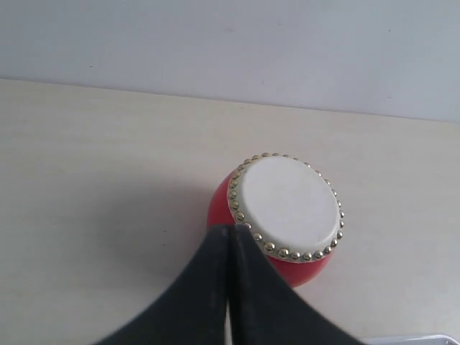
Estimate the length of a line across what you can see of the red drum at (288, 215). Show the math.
True size ≈ 12.6 cm
Edge pixels: (230, 174), (334, 249)
Apparent size = sqrt((334 - 230)^2 + (249 - 174)^2) = 128 px
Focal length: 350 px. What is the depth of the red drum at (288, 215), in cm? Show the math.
Depth = focal length * true size / apparent size = 350 * 12.6 / 128 = 34.5 cm
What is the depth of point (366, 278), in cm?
45.1
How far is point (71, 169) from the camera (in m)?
0.433
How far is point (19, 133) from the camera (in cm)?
44.5
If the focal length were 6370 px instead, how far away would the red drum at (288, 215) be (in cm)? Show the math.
Depth = focal length * true size / apparent size = 6370 * 12.6 / 128 = 627.0 cm
